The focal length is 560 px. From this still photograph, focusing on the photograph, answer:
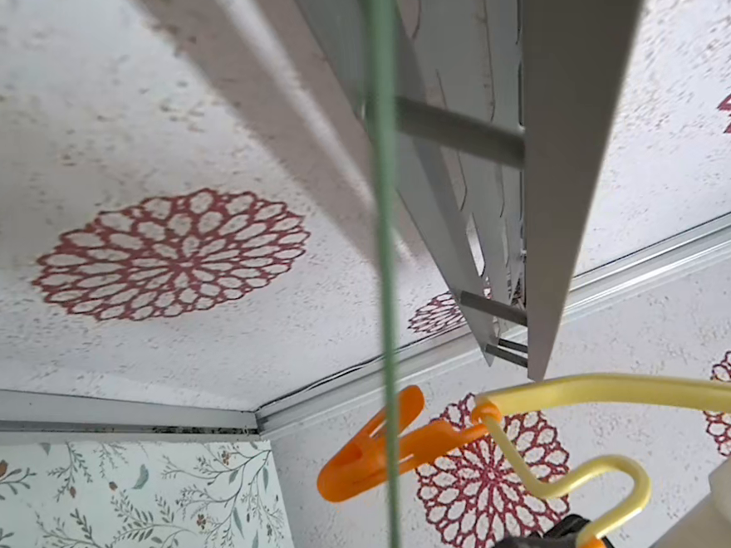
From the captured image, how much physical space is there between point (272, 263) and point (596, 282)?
48.7 centimetres

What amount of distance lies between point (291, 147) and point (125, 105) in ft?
0.28

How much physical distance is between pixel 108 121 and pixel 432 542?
0.67 m

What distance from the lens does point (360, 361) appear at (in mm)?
768

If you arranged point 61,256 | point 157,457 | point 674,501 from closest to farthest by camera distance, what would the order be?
1. point 61,256
2. point 157,457
3. point 674,501

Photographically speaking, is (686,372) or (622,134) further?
(686,372)

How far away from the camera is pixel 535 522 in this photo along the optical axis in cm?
70.4

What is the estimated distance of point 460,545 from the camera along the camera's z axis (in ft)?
2.39

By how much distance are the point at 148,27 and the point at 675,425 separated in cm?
72.2

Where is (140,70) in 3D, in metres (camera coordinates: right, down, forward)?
(-0.085, -0.073, 0.223)

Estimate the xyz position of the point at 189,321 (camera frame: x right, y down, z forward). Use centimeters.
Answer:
(-13.9, 3.6, 46.0)

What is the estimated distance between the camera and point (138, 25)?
20.5 centimetres

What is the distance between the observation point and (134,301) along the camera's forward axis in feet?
1.30

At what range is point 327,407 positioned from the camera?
2.602ft

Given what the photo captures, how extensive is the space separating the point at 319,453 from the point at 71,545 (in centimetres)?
43.0

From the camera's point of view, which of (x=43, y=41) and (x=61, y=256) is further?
(x=61, y=256)

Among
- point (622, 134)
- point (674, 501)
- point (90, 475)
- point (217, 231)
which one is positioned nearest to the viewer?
point (217, 231)

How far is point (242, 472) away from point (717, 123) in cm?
58.1

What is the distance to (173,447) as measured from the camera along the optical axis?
0.56 metres

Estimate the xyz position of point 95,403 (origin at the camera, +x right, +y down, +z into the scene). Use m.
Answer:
(-0.233, 0.106, 0.506)

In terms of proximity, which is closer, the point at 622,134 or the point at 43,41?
the point at 43,41

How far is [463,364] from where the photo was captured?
778 millimetres

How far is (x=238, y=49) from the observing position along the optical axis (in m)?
0.23
